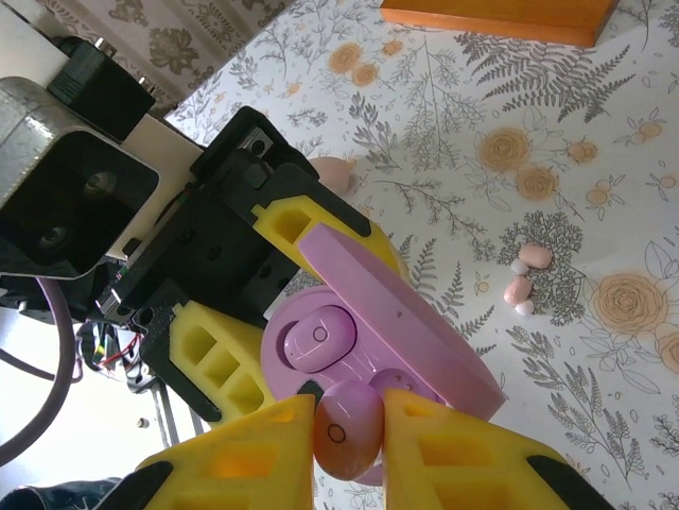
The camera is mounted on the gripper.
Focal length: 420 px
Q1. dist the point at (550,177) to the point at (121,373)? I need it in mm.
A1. Somewhere around 459 millimeters.

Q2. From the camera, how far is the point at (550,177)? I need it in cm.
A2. Maybe 31.5 centimeters.

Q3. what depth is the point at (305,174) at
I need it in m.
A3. Estimated at 0.137 meters.

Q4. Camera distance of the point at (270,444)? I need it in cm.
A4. I'd estimate 7.1 centimeters.

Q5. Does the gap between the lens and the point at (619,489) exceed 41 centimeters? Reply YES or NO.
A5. NO

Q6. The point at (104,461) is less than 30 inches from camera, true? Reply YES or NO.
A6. YES

